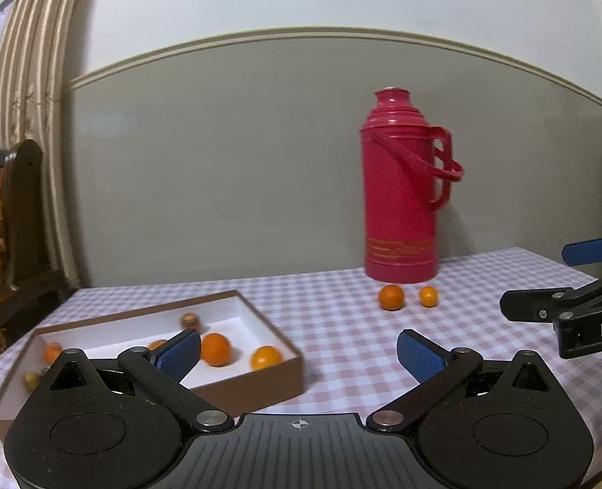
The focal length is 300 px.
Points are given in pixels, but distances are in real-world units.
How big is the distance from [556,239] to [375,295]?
2.436 ft

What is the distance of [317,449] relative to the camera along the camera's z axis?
0.163ft

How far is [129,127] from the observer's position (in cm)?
58.8

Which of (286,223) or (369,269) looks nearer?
(369,269)

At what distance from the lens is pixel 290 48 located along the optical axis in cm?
57.7

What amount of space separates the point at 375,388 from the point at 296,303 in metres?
0.24

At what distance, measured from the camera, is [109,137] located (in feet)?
1.93

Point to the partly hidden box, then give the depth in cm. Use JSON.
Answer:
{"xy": [256, 387], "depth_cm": 24.1}

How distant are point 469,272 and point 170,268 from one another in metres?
0.67

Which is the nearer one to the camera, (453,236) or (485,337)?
(485,337)

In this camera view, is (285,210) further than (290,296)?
Yes

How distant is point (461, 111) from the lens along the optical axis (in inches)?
24.62

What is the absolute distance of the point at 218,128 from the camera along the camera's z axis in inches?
23.86

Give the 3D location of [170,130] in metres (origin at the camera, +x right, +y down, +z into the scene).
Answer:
(-0.292, -0.259, 0.598)

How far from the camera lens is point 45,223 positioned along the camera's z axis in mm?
547

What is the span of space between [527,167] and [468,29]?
0.43 meters

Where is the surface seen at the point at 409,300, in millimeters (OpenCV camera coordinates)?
(175, 90, 459)

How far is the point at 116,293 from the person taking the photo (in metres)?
0.56
